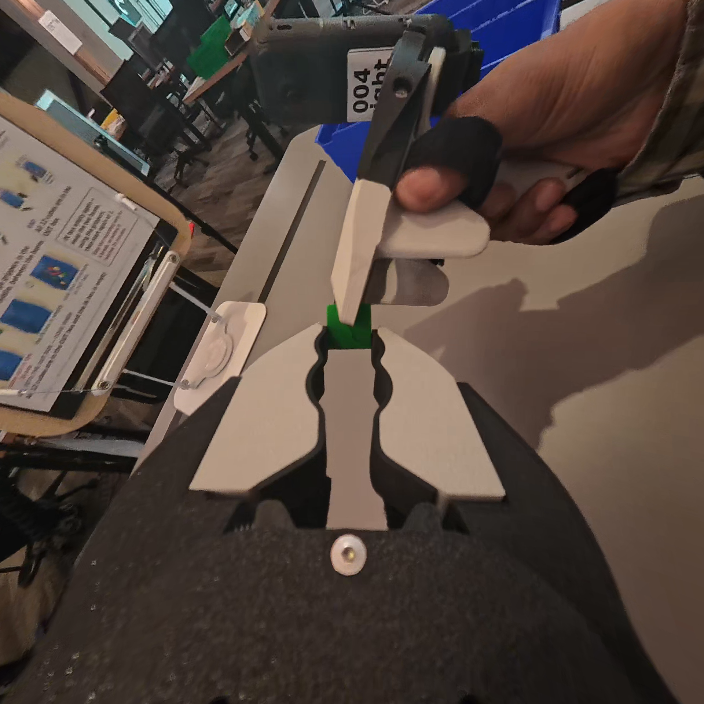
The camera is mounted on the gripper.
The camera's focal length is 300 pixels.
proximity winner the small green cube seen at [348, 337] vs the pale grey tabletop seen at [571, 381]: small green cube
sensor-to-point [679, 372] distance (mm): 217
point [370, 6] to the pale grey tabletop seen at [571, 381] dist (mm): 3911
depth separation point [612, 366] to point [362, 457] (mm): 83
